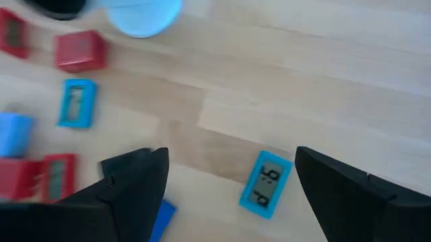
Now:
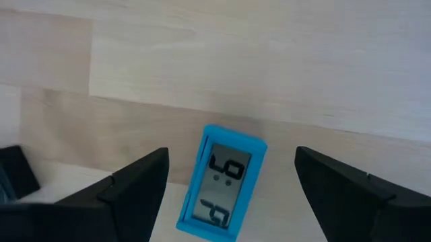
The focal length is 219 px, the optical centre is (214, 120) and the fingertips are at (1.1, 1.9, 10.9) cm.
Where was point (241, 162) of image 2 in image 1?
[278, 171]
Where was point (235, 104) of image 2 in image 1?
[276, 142]
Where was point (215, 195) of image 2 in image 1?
[261, 188]
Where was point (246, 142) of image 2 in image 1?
[281, 161]
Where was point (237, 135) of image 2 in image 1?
[277, 157]
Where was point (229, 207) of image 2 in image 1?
[269, 196]
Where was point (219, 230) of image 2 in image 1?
[262, 209]
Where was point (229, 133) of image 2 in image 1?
[273, 155]
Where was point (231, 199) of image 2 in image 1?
[270, 192]
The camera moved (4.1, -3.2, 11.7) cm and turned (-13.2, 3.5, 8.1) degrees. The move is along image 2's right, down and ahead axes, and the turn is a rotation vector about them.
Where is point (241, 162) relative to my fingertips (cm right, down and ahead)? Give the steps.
In image 1: (278, 171)
Lens distortion: small
Corrected for the turn = (278, 171) rotated by (13.2, -3.5, -8.1) degrees = (265, 111)
Disparity in y = 111 - 162 = -51 px
Pixels from centre = 111 - 120 = -9 px
Depth = (focal length * move down - pixels from centre * move ahead) / disparity = (219 * (-3.2) - (-9) * 11.7) / (-51) = (-700.8 - (-105.3)) / (-51) = -595.5 / (-51) = 11.7 cm
Right of the camera = (x - centre x) * depth / focal length = (241 - 214) * 11.7 / 219 = 1.4 cm
Down from the camera = (y - centre y) * depth / focal length = (162 - 120) * 11.7 / 219 = 2.2 cm
From the fingertips = (right, down, depth) - fingertips = (1.4, 2.2, 11.7) - (1.1, 1.9, 10.9) = (0.3, 0.3, 0.8) cm
Between the fingers? maybe
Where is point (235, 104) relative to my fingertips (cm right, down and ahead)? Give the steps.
In image 1: (276, 142)
Lens distortion: small
Corrected for the turn = (276, 142) rotated by (13.2, -3.5, -8.1) degrees = (261, 84)
Disparity in x = 261 - 235 = 26 px
Pixels from centre = 261 - 214 = 47 px
Depth = (focal length * move right - pixels from centre * move ahead) / disparity = (219 * 4.1 - 47 * 11.7) / 26 = (897.9 - 549.9) / 26 = 348 / 26 = 13.4 cm
Right of the camera = (x - centre x) * depth / focal length = (235 - 214) * 13.4 / 219 = 1.3 cm
Down from the camera = (y - centre y) * depth / focal length = (104 - 120) * 13.4 / 219 = -1.0 cm
From the fingertips = (right, down, depth) - fingertips = (1.3, -1.0, 13.4) - (1.1, 1.9, 10.9) = (0.2, -2.9, 2.5) cm
Between the fingers? no
